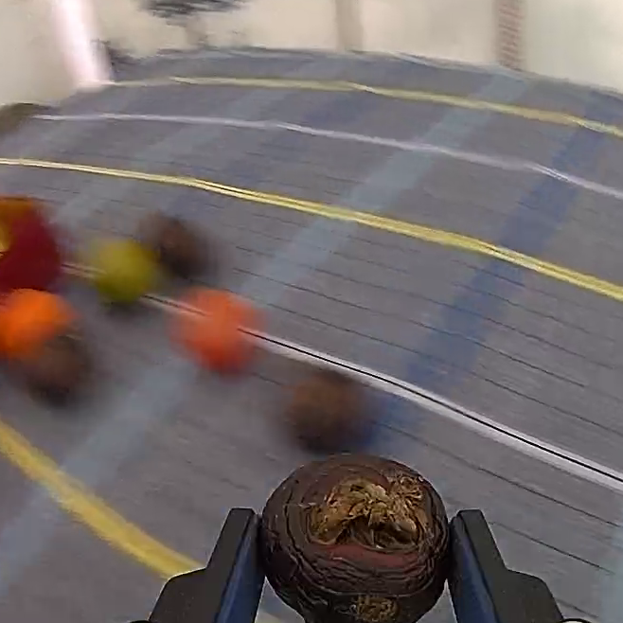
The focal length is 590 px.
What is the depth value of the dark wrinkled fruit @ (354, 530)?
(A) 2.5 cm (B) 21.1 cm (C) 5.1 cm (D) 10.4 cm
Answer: D
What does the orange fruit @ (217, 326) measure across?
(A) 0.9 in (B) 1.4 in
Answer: B
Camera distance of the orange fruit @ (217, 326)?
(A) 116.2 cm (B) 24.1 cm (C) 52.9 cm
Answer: B
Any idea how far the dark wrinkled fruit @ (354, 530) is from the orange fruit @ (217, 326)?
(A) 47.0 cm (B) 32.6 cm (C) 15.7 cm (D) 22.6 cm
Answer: C
